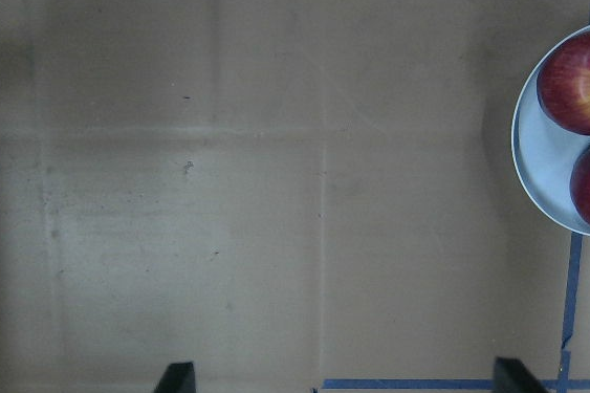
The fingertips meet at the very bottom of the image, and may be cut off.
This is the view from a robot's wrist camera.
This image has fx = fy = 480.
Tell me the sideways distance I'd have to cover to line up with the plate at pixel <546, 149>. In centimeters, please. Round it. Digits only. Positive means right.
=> 20
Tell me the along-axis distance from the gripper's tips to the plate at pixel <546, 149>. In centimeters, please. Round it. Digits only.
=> 27
